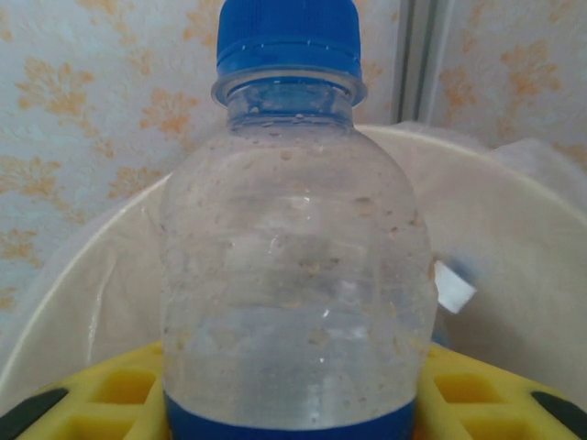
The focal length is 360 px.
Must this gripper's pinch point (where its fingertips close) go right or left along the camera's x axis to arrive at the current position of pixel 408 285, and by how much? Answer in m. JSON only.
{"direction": "right", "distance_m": 0.021}

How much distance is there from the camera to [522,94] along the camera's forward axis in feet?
1.075

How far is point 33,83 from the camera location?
0.911ft

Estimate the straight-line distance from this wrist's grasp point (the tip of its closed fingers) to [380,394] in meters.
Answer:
0.037

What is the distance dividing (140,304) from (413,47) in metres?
0.373

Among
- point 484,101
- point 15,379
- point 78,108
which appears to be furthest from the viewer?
point 484,101

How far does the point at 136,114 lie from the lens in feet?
1.092

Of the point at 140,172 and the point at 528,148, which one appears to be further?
the point at 140,172

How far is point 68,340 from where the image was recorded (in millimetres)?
176

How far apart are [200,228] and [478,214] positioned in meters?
0.174

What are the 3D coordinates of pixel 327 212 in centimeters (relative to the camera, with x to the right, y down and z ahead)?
(0.6, -0.1, 6.5)

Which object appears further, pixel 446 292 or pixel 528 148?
pixel 446 292

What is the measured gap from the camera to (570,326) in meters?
0.174

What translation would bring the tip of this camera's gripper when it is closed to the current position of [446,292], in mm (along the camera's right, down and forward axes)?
(94, 13, 132)

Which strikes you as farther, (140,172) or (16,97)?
(140,172)

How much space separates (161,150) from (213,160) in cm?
32.8

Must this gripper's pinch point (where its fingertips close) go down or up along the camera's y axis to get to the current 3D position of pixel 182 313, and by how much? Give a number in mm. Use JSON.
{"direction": "up", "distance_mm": 18}

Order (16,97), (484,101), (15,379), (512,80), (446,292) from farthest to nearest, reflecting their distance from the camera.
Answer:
(484,101) > (512,80) > (16,97) > (446,292) > (15,379)

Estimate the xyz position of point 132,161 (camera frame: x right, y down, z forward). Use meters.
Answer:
(-0.170, -0.057, 0.368)

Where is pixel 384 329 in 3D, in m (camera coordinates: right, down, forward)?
(0.015, 0.020, 0.063)

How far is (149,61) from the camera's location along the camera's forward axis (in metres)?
0.304

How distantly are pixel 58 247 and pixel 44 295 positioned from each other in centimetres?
28.4

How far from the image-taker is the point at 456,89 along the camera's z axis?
0.402 meters

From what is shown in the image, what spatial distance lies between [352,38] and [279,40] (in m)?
0.018

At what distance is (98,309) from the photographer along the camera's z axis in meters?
0.192

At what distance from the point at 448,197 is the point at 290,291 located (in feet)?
0.554

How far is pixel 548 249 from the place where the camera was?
0.557 ft
